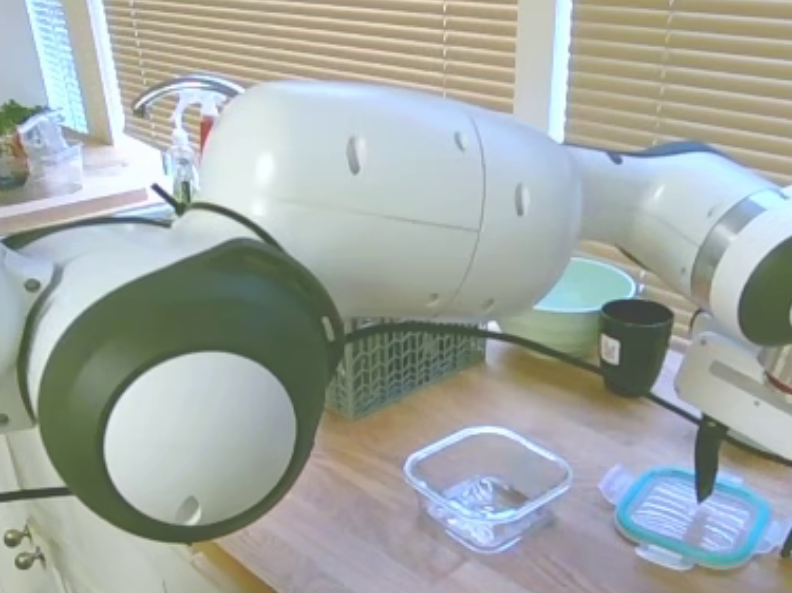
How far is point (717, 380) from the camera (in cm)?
68.7
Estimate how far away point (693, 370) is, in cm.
70.1
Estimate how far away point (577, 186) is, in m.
0.399
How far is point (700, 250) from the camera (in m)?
0.529
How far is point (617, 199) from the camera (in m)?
0.553
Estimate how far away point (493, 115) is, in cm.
38.1
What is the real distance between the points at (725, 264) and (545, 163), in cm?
18.3
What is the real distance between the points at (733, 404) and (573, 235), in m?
0.342
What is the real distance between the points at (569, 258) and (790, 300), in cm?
17.2
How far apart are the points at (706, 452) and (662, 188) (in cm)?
26.7
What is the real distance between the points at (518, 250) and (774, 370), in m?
0.322
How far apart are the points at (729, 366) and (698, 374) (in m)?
0.031
